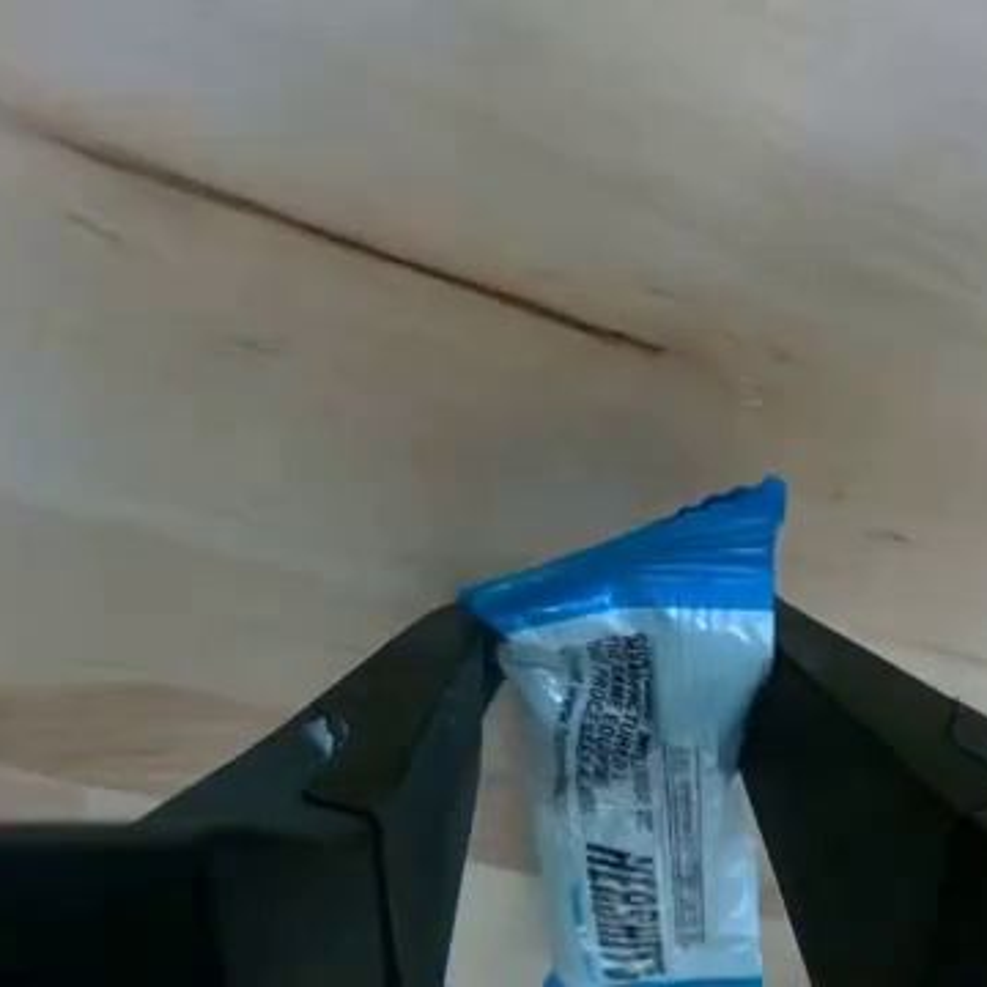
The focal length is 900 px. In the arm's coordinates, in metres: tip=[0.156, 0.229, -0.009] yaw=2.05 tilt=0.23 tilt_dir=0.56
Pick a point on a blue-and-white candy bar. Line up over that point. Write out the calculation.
Blue-and-white candy bar: at (631, 747)
Going straight down, the gripper lands at: (623, 638)
Error right in the image ≈ 0.000 m
Error up in the image ≈ 0.001 m
Image right, in the arm's axes = (cos(yaw), sin(yaw)) = (cos(2.05), sin(2.05)) = (-0.461, 0.887)
Image up, in the arm's axes = (-sin(yaw), cos(yaw)) = (-0.887, -0.461)
Move = error right × image right + error up × image up = 0.000 × (-0.461, 0.887) + 0.001 × (-0.887, -0.461) = (-0.001, 0.000) m
New position = tip + move = (0.156, 0.229) + (-0.001, 0.000) = (0.155, 0.229) m
Length of the move = √((-0.001)² + 0.000²) = 0.001 m
Lined up before moving (within 0.02 m)? 0.001 < 0.02, so yes
